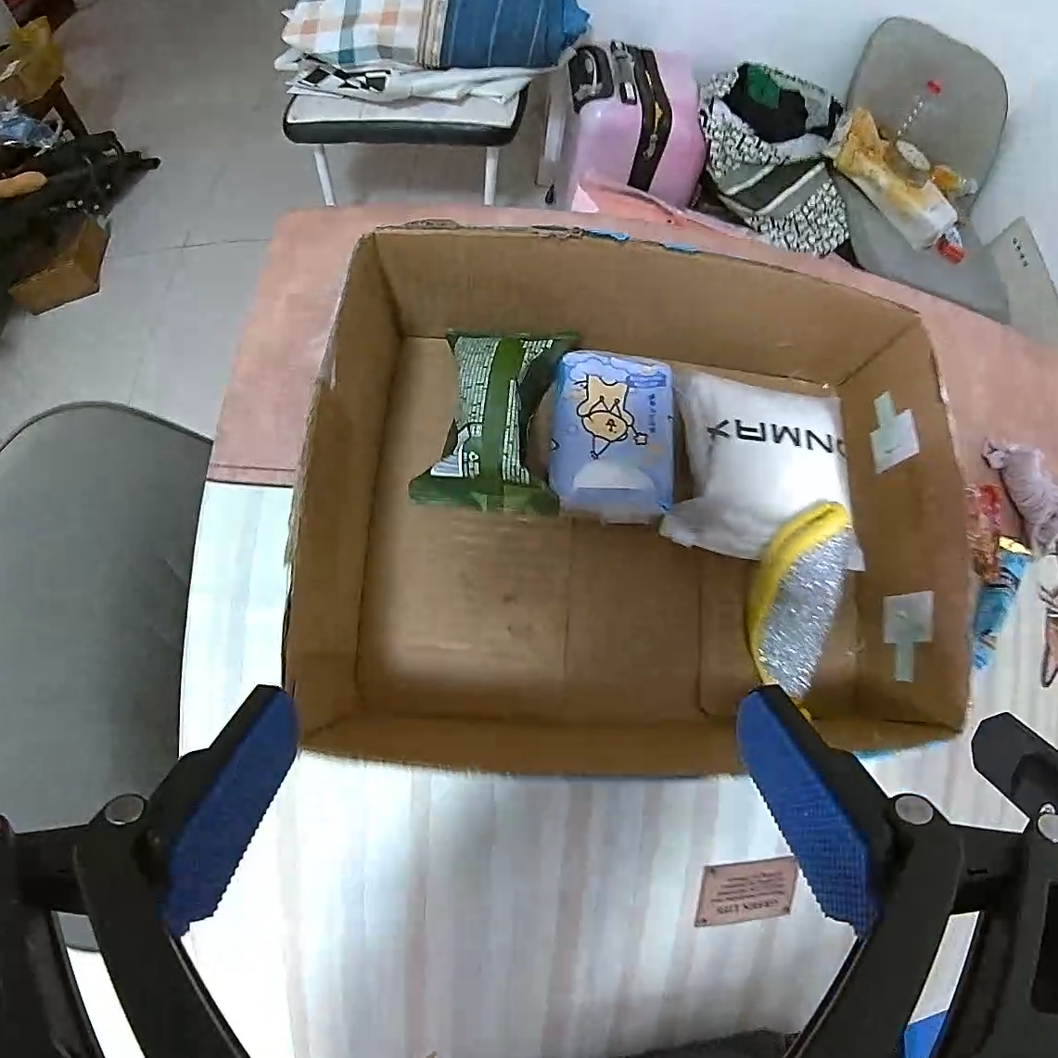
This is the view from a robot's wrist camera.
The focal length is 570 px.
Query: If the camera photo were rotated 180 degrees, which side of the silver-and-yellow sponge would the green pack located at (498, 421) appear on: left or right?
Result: Right.
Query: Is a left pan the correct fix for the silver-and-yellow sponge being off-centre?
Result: No.
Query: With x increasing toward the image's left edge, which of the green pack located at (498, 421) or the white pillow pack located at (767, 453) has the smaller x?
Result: The white pillow pack.
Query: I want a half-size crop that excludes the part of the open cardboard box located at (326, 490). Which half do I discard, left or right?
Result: Left.
